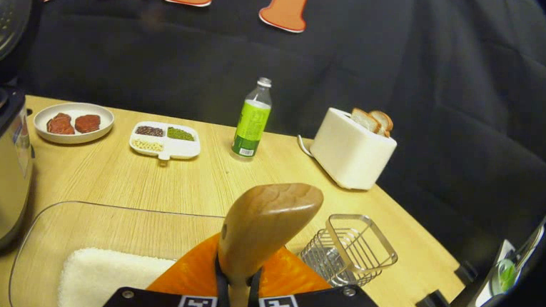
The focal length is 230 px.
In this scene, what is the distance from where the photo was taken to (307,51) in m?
0.666

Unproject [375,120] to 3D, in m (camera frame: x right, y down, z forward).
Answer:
(0.245, -0.082, 0.497)

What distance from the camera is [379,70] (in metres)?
0.793

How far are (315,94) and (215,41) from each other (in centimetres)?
39.2

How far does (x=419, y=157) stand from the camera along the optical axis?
756 millimetres

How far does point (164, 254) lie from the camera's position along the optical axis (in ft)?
0.740

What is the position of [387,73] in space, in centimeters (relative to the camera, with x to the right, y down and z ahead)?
(48.9, -35.4, 81.3)

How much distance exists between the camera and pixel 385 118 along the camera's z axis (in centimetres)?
51.2

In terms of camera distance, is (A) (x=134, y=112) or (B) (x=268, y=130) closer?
(A) (x=134, y=112)

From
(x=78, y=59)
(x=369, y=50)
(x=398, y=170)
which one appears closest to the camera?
(x=78, y=59)

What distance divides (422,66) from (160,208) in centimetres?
101.0

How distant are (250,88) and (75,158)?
21.15 inches

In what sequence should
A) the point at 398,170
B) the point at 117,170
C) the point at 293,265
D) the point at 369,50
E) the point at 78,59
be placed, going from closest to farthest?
the point at 293,265 → the point at 117,170 → the point at 78,59 → the point at 369,50 → the point at 398,170

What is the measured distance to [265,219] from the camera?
78 mm

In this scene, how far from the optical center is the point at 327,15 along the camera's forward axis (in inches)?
23.97

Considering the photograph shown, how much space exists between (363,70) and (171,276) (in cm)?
89.4

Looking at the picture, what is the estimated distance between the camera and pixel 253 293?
0.083 m

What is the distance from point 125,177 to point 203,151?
0.200 meters

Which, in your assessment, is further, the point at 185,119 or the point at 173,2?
the point at 185,119

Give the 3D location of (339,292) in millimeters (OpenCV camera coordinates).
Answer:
(30, 65, 76)

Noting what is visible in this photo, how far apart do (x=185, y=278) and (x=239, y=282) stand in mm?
25

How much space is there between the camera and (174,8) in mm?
462

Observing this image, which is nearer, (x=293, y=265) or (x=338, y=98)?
(x=293, y=265)
